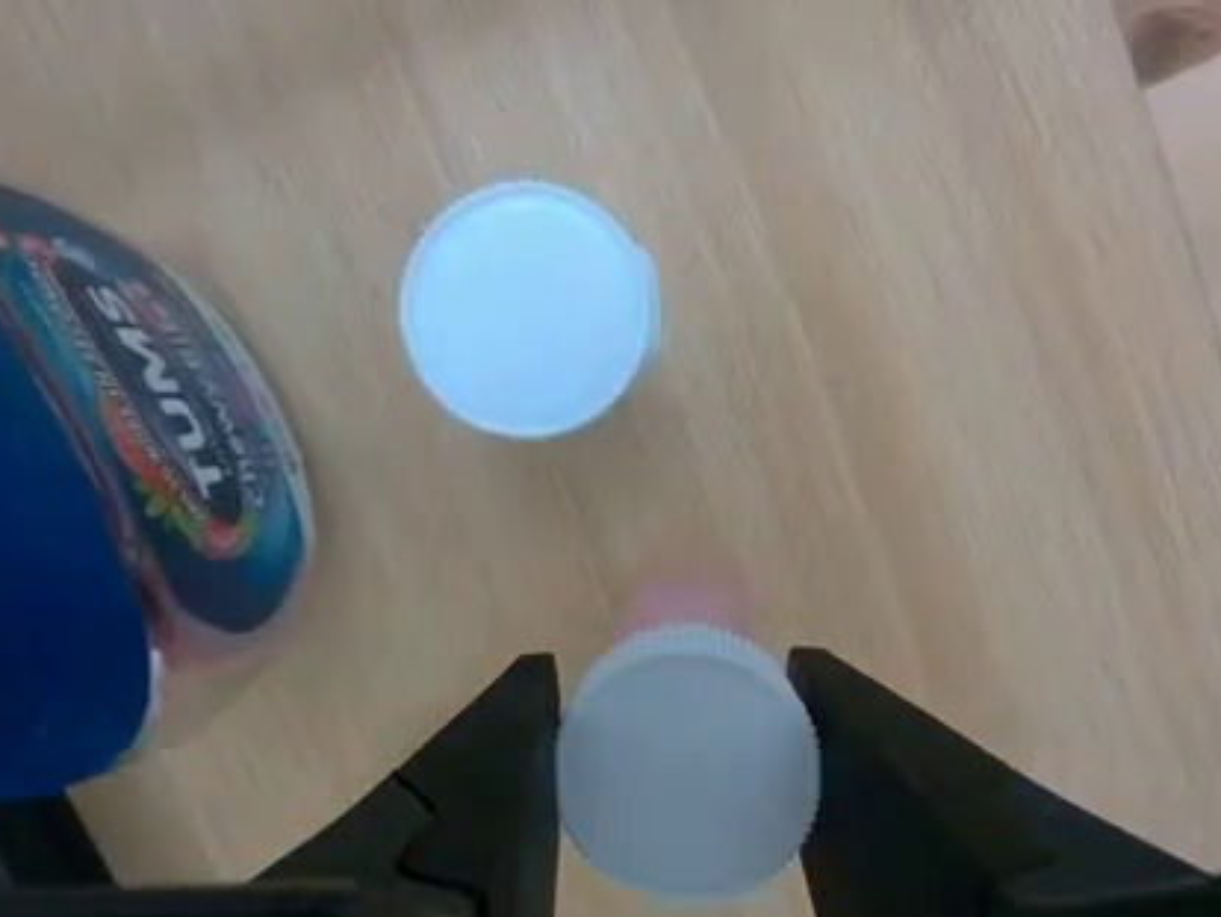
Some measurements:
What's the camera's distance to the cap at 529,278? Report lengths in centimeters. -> 9.7 centimeters.
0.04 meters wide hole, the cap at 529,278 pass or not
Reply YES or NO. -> YES.
